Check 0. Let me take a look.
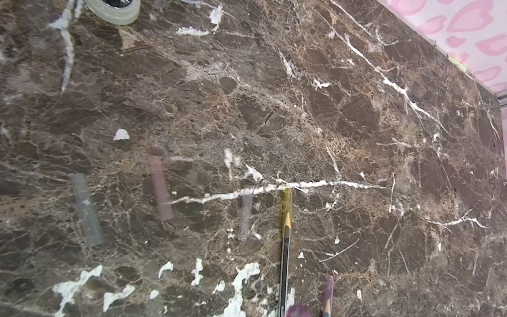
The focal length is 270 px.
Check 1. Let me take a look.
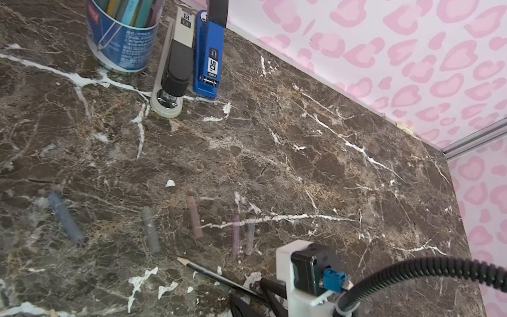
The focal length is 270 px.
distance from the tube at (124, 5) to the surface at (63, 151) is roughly 14.7 cm
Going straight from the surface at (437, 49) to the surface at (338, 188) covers 34.9 cm.
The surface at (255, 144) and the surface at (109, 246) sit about 22.3 cm from each other.
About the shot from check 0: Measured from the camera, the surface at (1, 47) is 21.1 cm away.
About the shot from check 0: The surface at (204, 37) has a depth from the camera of 27.5 cm.
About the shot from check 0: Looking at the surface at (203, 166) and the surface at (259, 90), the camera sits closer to the surface at (203, 166).
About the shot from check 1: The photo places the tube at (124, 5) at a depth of 29.6 cm.
